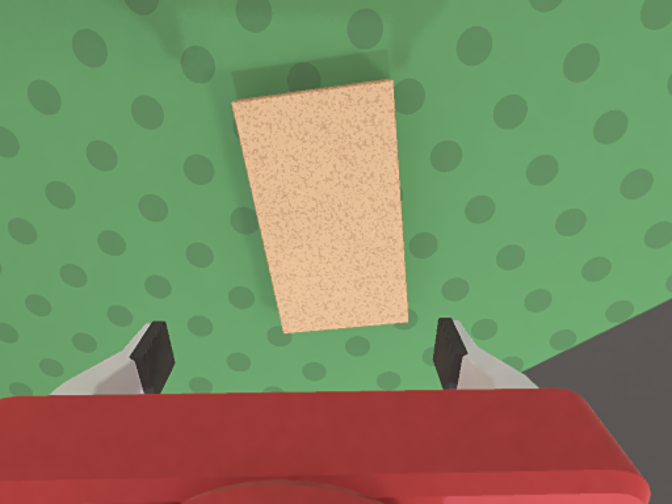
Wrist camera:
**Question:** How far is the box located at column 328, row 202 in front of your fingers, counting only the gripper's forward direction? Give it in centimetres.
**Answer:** 12.8

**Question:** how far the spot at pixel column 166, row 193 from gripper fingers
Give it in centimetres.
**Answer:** 19.2

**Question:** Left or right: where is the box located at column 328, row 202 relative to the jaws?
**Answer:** right

